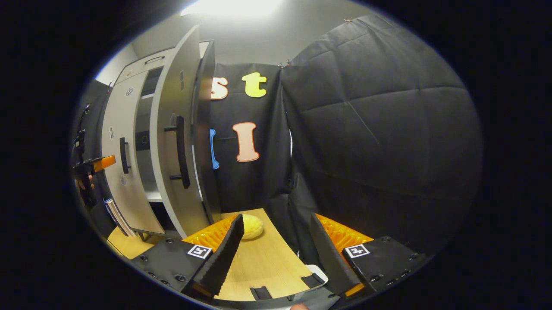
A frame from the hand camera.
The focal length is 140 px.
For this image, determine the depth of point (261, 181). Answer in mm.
about 1099 millimeters
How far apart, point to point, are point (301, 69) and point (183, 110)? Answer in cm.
about 79.7 centimeters
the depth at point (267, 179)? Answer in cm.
about 110.6 centimeters
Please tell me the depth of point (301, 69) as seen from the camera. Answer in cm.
about 73.3 centimeters
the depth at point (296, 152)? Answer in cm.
about 102.8 centimeters
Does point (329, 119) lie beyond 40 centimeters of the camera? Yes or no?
yes
